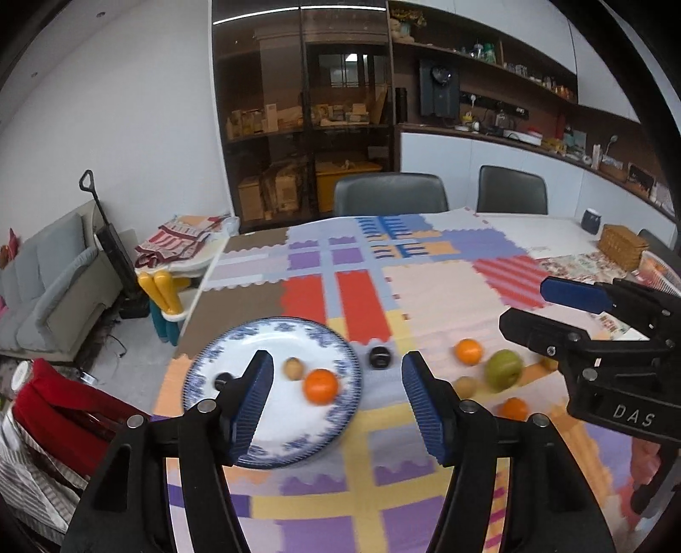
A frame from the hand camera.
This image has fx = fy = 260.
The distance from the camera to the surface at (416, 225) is 65.4 cm.
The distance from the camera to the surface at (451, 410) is 7.3 cm.
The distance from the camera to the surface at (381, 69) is 93.6 cm.
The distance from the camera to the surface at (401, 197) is 74.0 cm.
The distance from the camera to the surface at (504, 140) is 103.8 cm.
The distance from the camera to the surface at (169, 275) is 103.2 cm.
